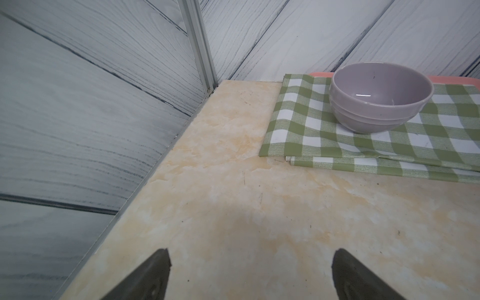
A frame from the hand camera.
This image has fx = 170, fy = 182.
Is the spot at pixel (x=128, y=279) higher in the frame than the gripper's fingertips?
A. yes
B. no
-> B.
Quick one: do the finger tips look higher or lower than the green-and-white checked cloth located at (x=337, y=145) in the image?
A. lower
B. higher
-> A.
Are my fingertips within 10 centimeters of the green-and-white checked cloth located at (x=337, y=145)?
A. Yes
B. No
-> B.
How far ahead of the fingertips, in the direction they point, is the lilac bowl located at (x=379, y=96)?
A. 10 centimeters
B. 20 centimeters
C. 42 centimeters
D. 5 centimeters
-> B.
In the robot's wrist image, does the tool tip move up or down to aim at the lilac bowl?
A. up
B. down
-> A.
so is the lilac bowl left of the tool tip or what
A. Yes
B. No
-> B.
